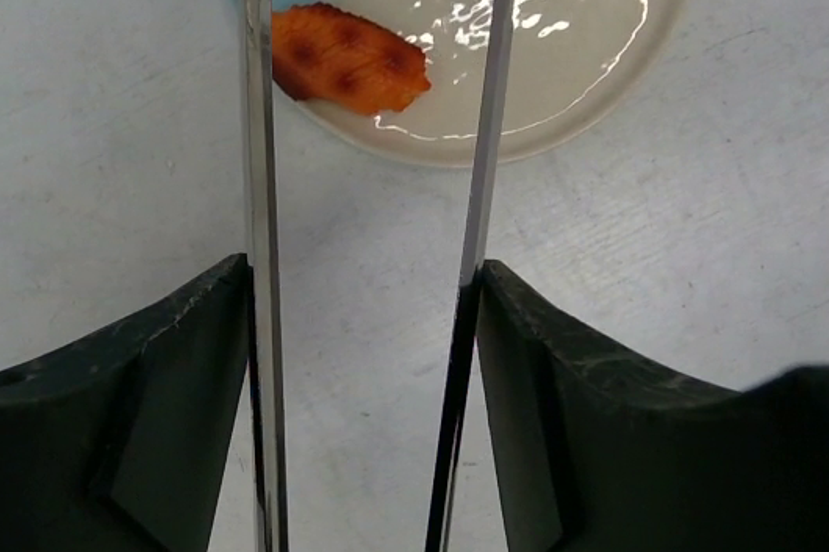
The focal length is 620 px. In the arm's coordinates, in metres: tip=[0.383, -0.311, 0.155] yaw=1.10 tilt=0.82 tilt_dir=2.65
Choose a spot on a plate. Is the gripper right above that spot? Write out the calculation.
Plate: pixel (599, 24)
Spot straight below the gripper: (372, 218)
Offset right in the image ≈ 0.101 m
Offset up in the image ≈ 0.087 m
Image right, in the arm's axes = (cos(yaw), sin(yaw)) = (cos(1.10), sin(1.10)) = (0.454, 0.891)
Image up, in the arm's axes = (-sin(yaw), cos(yaw)) = (-0.891, 0.454)
Move = offset right × image right + offset up × image up = 0.101 × (0.454, 0.891) + 0.087 × (-0.891, 0.454) = (-0.032, 0.129) m
New position = tip + move = (0.383, -0.311) + (-0.032, 0.129) = (0.351, -0.182) m
Length of the move = √((-0.032)² + 0.129²) = 0.133 m
Lined up (within 0.02 m)? 0.133 ≥ 0.02, so no
